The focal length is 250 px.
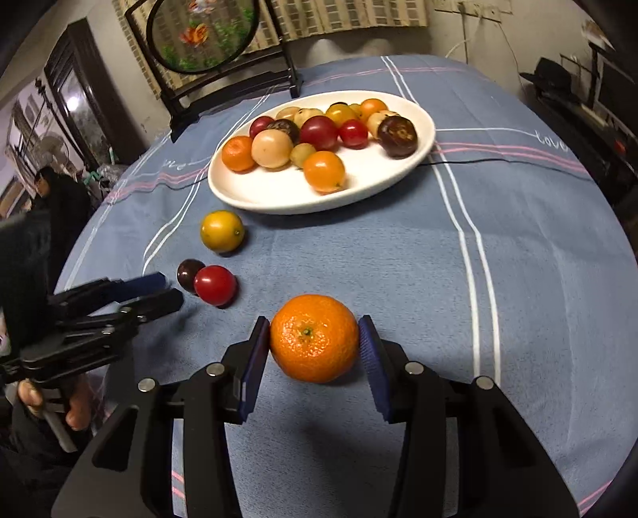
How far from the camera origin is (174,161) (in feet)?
1.268

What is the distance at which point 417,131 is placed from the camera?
0.217 meters

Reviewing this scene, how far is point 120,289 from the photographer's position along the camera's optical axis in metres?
0.165

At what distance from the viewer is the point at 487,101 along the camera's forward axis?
0.250 meters

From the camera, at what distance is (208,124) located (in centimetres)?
46.5

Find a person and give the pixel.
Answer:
[60,199]

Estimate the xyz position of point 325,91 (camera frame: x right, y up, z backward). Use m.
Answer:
(0.018, 0.329, -0.396)

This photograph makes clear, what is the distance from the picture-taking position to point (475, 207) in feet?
0.548

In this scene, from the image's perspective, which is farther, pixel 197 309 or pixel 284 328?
pixel 197 309

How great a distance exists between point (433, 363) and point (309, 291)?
93 millimetres

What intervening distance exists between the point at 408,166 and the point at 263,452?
0.219 metres

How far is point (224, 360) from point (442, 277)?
0.134m

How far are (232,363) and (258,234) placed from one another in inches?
5.82

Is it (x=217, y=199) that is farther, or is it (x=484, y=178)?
(x=217, y=199)

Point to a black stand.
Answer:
(207, 47)

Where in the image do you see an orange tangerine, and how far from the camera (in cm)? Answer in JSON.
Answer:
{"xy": [315, 343], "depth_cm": 9.9}

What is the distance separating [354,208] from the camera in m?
0.197

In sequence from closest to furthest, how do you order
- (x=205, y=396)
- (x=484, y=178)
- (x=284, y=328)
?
1. (x=205, y=396)
2. (x=284, y=328)
3. (x=484, y=178)

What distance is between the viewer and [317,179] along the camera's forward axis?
0.646 feet

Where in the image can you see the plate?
(279, 199)

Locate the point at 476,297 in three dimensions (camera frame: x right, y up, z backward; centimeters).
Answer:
(10.1, -2.3, -12.9)
